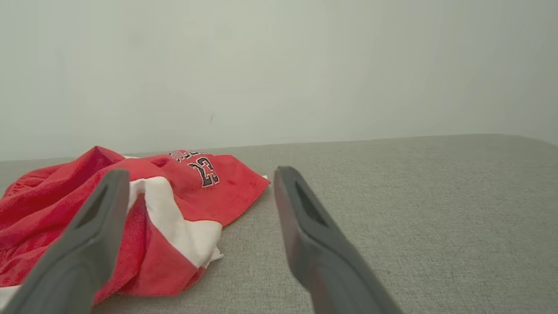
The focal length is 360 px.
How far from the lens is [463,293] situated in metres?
0.269

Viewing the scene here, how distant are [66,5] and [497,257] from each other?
70.8 centimetres

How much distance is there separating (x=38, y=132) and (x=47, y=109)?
59 mm

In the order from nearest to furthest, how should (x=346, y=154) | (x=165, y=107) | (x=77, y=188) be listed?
(x=77, y=188) < (x=346, y=154) < (x=165, y=107)

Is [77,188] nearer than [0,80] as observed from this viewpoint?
Yes

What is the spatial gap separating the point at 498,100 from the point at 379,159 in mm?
335

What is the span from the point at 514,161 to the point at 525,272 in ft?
0.719

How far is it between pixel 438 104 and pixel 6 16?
2.610ft

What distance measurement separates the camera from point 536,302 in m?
0.263

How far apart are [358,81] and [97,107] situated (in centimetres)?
48.9

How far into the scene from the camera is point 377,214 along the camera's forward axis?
1.152 ft

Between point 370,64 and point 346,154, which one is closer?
point 346,154

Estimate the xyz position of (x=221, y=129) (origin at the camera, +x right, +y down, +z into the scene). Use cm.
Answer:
(-11.0, -5.3, 68.4)

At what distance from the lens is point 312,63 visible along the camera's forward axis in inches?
25.36

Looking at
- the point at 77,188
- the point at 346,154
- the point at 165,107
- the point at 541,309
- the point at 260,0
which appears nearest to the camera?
the point at 541,309

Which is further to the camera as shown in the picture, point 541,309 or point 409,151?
point 409,151

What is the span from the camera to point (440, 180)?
0.412 metres

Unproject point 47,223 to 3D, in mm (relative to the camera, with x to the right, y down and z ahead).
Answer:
(-194, 56, 275)

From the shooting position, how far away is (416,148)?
0.502 metres

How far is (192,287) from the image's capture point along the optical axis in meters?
0.267

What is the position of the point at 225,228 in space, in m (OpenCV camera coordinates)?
(-0.050, 0.066, 0.329)

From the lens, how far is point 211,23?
2.019 feet

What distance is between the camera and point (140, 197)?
0.237 metres
